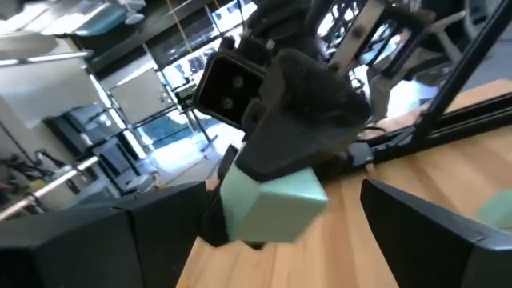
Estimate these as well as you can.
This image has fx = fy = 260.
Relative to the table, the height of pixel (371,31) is 246 mm.
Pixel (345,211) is 0 mm above the table.
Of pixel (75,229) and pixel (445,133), pixel (445,133) is lower.
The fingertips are 208 mm off the table.
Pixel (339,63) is 239 mm above the table.
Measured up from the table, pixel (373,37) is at 243 mm.
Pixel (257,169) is 224 mm above the table.
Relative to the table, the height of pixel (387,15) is 250 mm.
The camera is 262 mm above the table.
